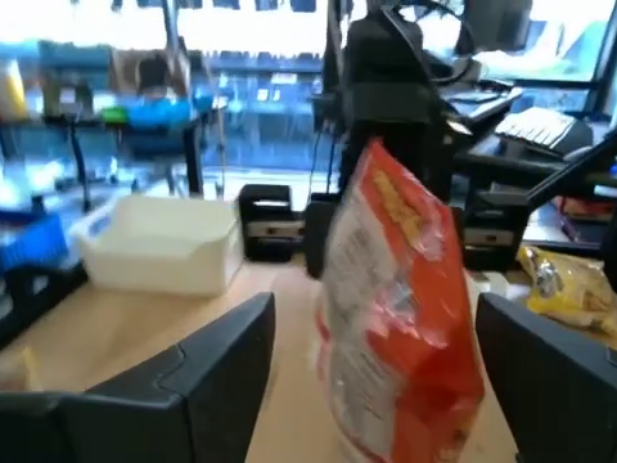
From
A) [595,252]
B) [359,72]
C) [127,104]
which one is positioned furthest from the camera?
[127,104]

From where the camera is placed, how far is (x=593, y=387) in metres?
0.061

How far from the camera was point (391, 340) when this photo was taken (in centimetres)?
10.2

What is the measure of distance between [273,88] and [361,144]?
3.142 metres

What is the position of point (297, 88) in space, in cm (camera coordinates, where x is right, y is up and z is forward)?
(-7.7, 109.2, 318.9)

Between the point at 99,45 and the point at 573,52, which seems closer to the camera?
the point at 573,52

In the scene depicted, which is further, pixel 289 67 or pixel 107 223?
pixel 289 67

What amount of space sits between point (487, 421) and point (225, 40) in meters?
3.274

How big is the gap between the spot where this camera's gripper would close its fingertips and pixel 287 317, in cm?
40.0

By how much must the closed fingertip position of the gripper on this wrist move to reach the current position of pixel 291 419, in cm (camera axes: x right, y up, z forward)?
(-3.2, -14.6, 25.7)

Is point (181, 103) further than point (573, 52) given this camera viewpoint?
No

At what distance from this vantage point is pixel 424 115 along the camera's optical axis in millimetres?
237

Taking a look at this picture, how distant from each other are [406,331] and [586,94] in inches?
137.36

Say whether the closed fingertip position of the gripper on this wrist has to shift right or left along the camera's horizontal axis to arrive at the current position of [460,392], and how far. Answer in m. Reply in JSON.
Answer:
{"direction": "right", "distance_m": 0.019}

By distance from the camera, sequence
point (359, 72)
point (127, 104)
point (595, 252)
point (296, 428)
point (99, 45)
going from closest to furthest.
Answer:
point (359, 72), point (296, 428), point (595, 252), point (127, 104), point (99, 45)

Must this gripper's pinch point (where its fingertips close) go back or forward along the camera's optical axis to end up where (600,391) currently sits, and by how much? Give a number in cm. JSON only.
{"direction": "back", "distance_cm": 4.9}

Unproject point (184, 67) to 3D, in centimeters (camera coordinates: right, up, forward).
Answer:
(-89.9, 119.6, 309.8)

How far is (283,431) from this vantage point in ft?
1.163

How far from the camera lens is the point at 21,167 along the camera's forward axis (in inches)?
140.40

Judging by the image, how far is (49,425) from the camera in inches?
1.45

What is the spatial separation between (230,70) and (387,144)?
323.1cm

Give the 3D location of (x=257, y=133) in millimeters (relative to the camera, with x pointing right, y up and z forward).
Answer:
(-397, 782, 3352)

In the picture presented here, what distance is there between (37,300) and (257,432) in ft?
1.076

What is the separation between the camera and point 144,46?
3024 millimetres

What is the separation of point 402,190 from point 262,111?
3.316 metres

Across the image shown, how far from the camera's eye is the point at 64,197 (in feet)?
10.022

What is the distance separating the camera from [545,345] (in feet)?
0.239
